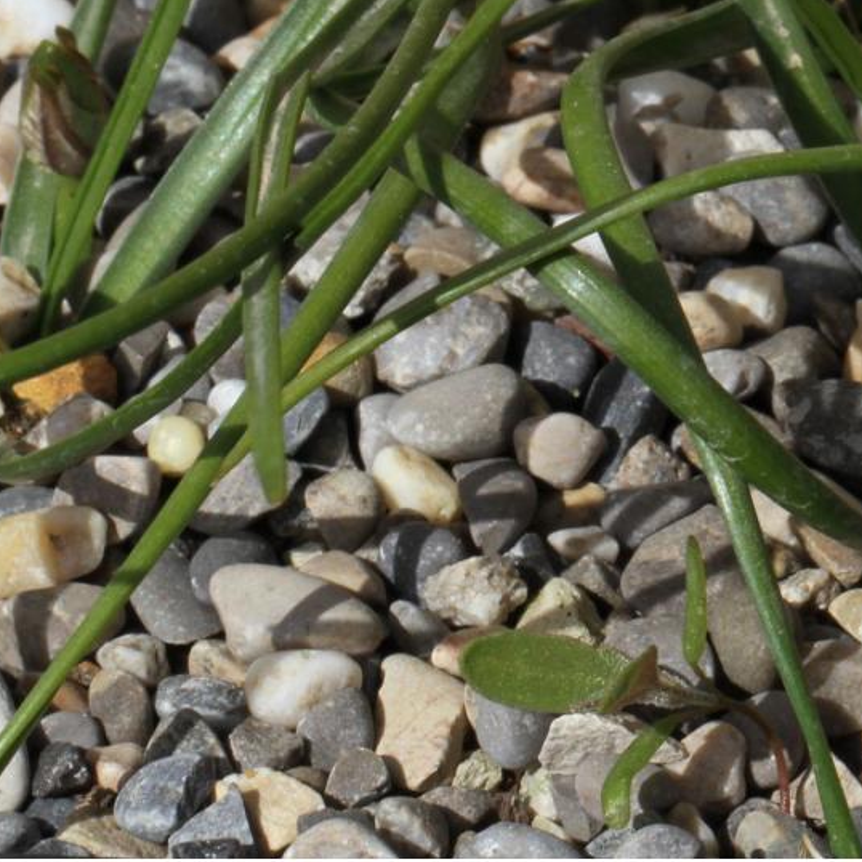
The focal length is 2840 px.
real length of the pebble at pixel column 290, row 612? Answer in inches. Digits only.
0.7
